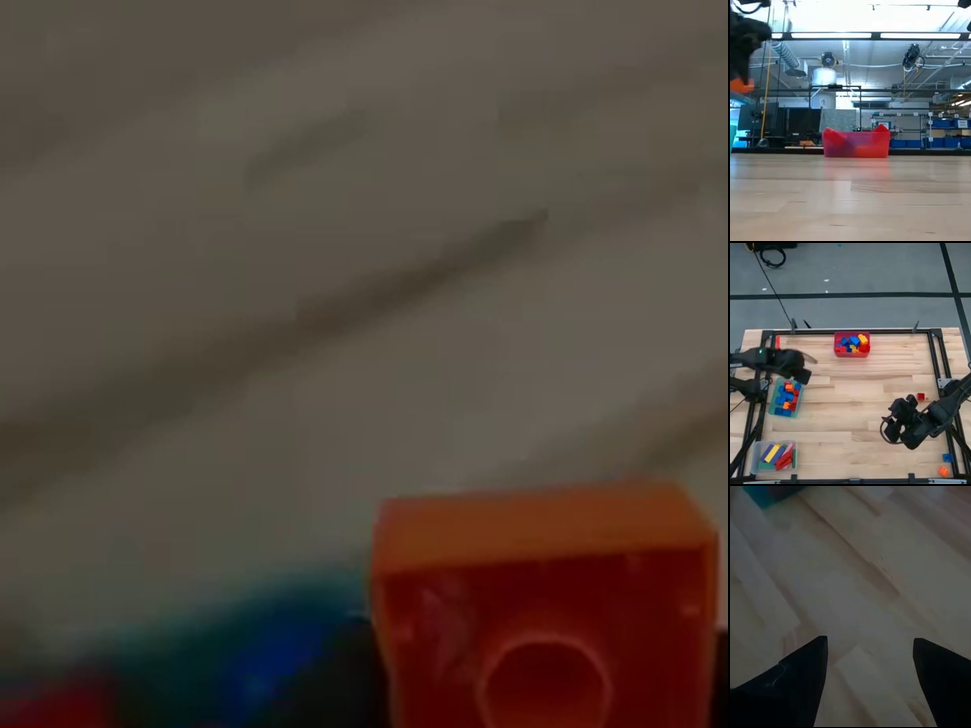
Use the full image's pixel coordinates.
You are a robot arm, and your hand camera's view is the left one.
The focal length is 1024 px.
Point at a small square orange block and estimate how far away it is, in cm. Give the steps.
Position in the image: (540, 669)
Edge pixels: (389, 678), (714, 660)
Size in pixels = sqrt((714 - 389)**2 + (678 - 660)**2) = 325 px
Real size ~ 2.9 cm
Depth = focal length * real size / size in pixels = 1024 * 2.9 / 325 = 9.1 cm
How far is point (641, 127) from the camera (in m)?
0.26
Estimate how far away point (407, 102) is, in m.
0.25
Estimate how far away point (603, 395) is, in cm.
26.3
